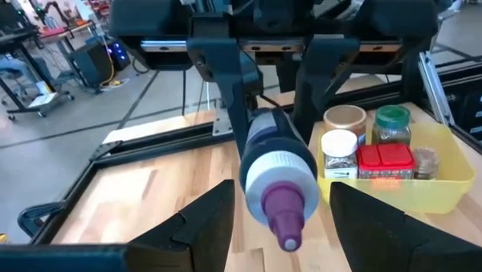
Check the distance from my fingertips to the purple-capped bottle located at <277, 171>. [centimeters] It's 1.9 centimeters.
